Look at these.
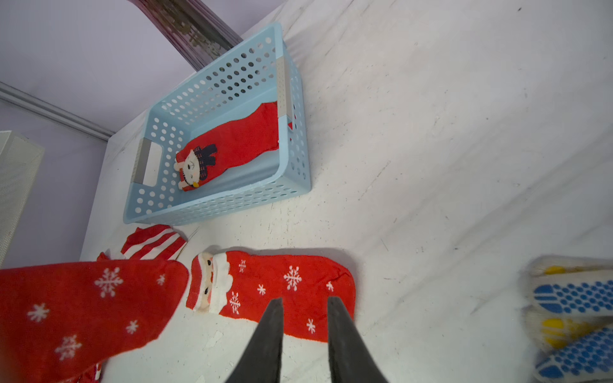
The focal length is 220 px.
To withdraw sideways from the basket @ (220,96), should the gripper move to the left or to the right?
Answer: right
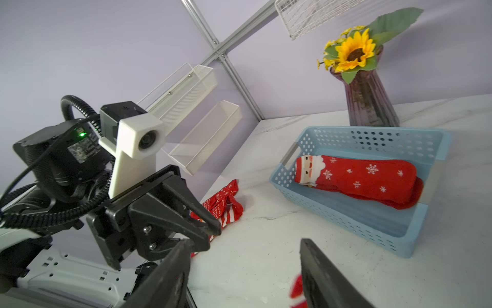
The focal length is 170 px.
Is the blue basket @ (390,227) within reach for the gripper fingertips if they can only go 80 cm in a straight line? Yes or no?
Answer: yes
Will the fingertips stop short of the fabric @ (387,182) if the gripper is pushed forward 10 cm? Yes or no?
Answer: yes
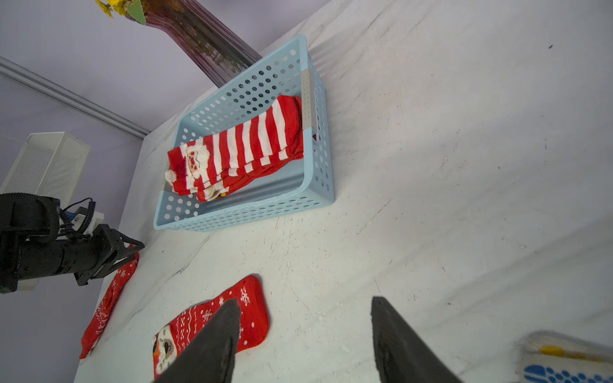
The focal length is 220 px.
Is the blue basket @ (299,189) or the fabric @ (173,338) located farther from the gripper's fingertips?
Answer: the fabric
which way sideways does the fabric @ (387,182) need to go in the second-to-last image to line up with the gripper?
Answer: left
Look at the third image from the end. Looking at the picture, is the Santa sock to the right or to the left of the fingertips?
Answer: left
